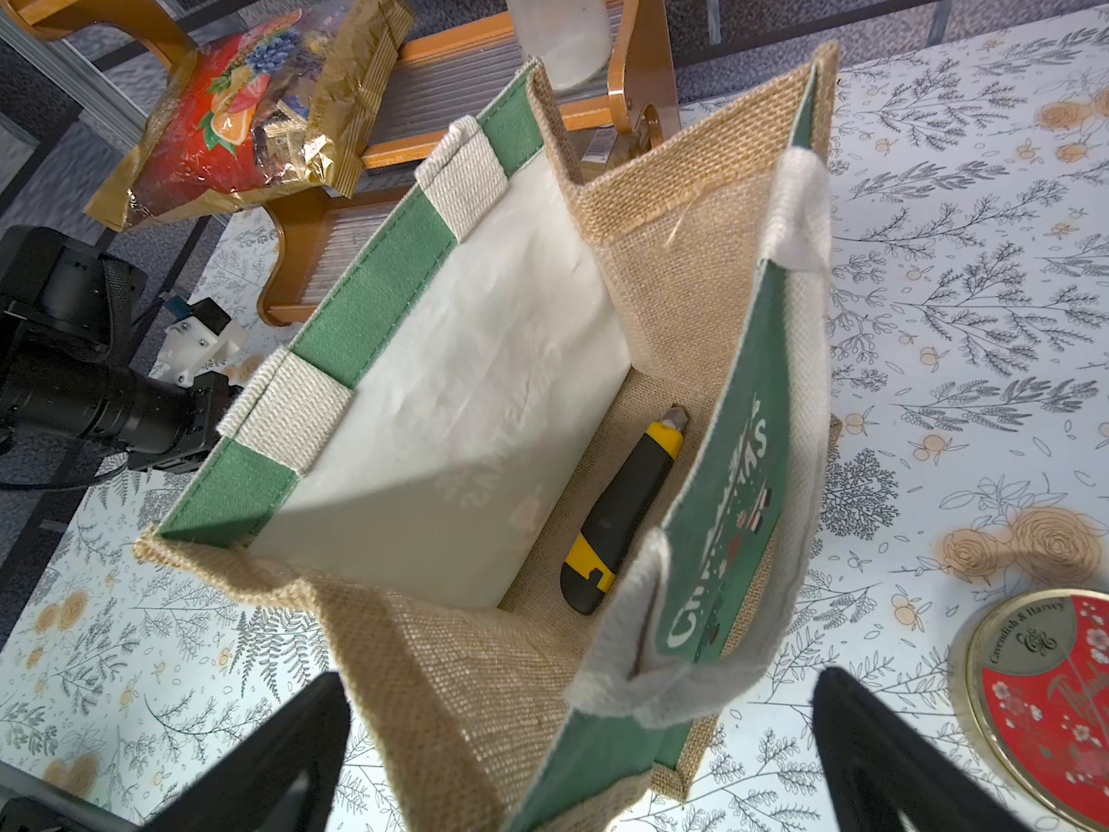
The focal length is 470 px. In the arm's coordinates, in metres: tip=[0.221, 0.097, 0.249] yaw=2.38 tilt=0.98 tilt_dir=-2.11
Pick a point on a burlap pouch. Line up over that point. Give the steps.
Burlap pouch: at (509, 765)
Spot straight below the gripper: (578, 697)
Gap right in the image ≈ -0.033 m
Gap up in the image ≈ -0.016 m
Image right, in the arm's axes = (cos(yaw), sin(yaw)) = (cos(2.38), sin(2.38)) = (-0.724, 0.690)
Image up, in the arm's axes = (-sin(yaw), cos(yaw)) = (-0.690, -0.724)
Move = gap right × image right + gap up × image up = -0.033 × (-0.724, 0.690) + (-0.016) × (-0.690, -0.724) = (0.035, -0.011) m
Target = tip + move = (0.221, 0.097) + (0.035, -0.011) = (0.256, 0.086) m
Distance to move = √(0.035² + (-0.011)²) = 0.037 m
Lined up to begin with (within 0.02 m)? 0.037 ≥ 0.02, so no
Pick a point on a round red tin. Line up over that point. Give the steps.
Round red tin: at (1097, 706)
Spot straight below the gripper: (578, 697)
Gap right in the image ≈ 0.182 m
Gap up in the image ≈ -0.004 m
Image right, in the arm's axes = (cos(yaw), sin(yaw)) = (cos(2.38), sin(2.38)) = (-0.724, 0.690)
Image up, in the arm's axes = (-sin(yaw), cos(yaw)) = (-0.690, -0.724)
Move = gap right × image right + gap up × image up = 0.182 × (-0.724, 0.690) + (-0.004) × (-0.690, -0.724) = (-0.129, 0.128) m
Target = tip + move = (0.221, 0.097) + (-0.129, 0.128) = (0.092, 0.225) m
Distance to move = √((-0.129)² + 0.128²) = 0.182 m
Lined up to begin with (within 0.02 m)? 0.182 ≥ 0.02, so no
